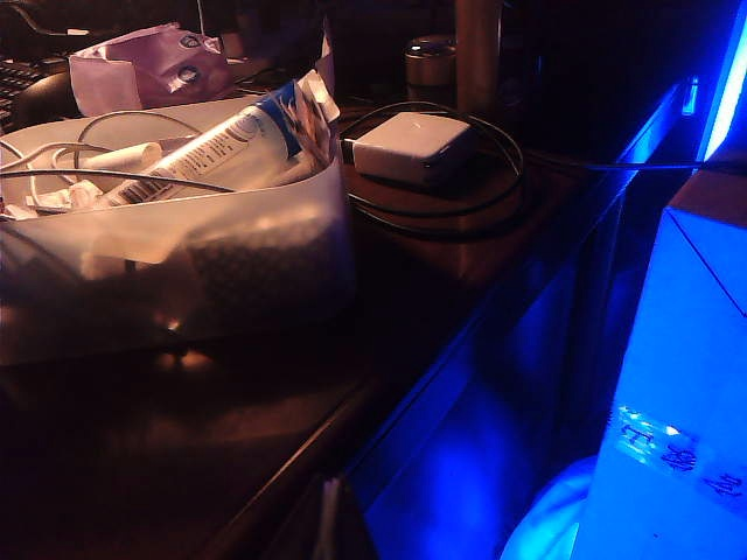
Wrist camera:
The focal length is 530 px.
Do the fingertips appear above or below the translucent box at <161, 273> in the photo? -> below
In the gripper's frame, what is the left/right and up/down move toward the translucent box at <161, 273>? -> 104 millimeters left, then 56 millimeters down
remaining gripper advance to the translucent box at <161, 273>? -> 164 millimeters
